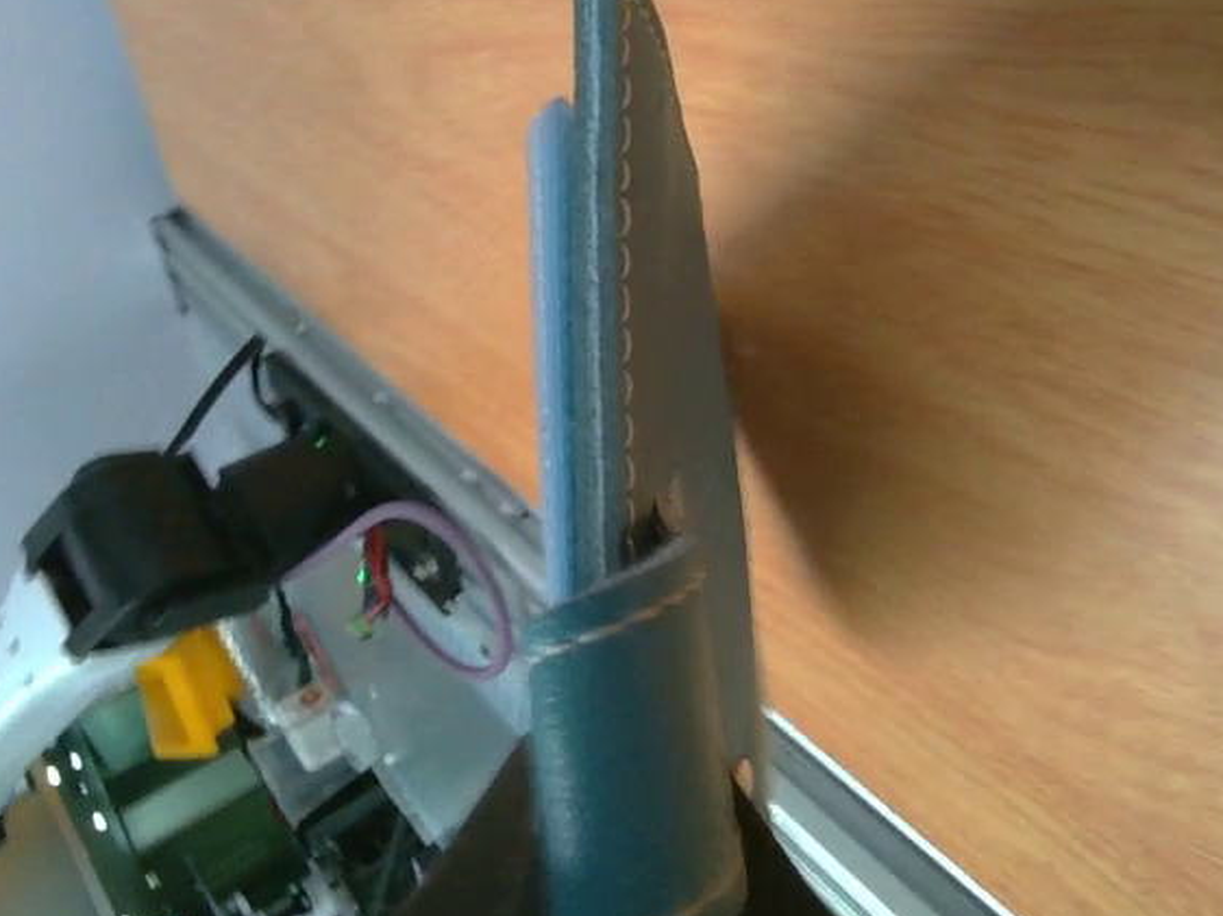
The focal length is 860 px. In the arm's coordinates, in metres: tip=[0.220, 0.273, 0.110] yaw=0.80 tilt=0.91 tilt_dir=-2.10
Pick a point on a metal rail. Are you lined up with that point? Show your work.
Metal rail: pixel (878, 867)
Going straight down, the gripper lands at: (1071, 449)
Error right in the picture ≈ -0.009 m
Error up in the picture ≈ -0.155 m
Picture right, in the arm's axes = (cos(yaw), sin(yaw)) = (cos(0.80), sin(0.80)) = (0.697, 0.717)
Picture up, in the arm's axes = (-sin(yaw), cos(yaw)) = (-0.717, 0.697)
Move = error right · picture right + error up · picture up = -0.009 · (0.697, 0.717) + (-0.155) · (-0.717, 0.697) = (0.105, -0.114) m
Target = tip + move = (0.220, 0.273) + (0.105, -0.114) = (0.325, 0.159) m
Length of the move = √(0.105² + (-0.114)²) = 0.155 m
Lined up (within 0.02 m)? 0.155 ≥ 0.02, so no
